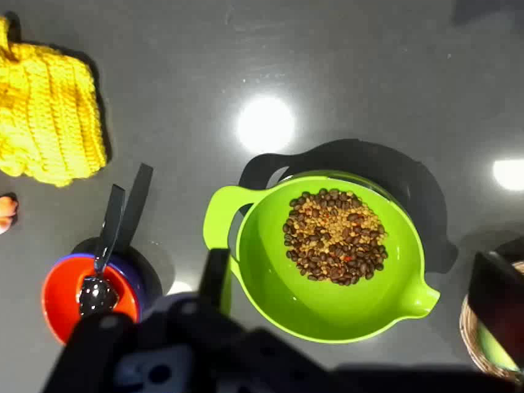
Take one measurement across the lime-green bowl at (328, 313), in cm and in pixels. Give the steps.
Physical size ≈ 18.3 cm
Edges: (309, 175), (331, 343)
Apparent size = √((331 - 309)² + (343 - 175)²) = 169 px
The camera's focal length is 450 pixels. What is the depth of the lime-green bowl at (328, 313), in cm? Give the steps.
Depth = focal length · physical size / apparent size = 450 · 18.3 / 169 = 48.7 cm
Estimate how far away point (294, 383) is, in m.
0.082
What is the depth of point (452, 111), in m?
0.455
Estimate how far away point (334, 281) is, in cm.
53.4
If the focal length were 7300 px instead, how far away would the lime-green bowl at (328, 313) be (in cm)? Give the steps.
Depth = focal length · physical size / apparent size = 7300 · 18.3 / 169 = 790.5 cm
